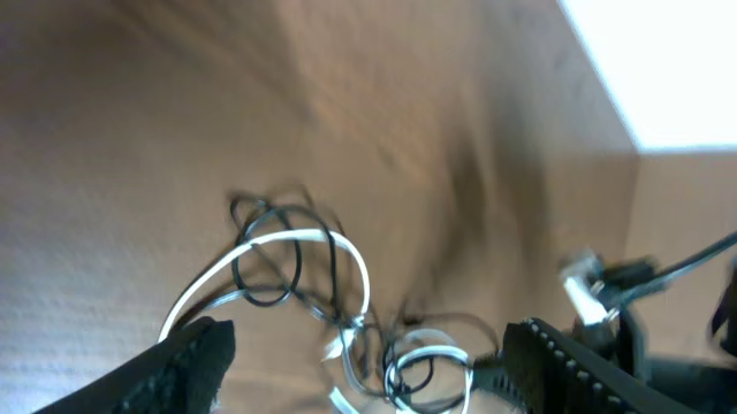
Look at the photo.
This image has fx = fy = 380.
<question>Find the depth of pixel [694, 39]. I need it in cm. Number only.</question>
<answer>56</answer>
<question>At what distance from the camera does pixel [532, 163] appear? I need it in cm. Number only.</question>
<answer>51</answer>
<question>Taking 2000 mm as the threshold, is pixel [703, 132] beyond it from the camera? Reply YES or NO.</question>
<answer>NO</answer>
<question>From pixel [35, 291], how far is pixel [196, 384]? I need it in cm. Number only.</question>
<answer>14</answer>
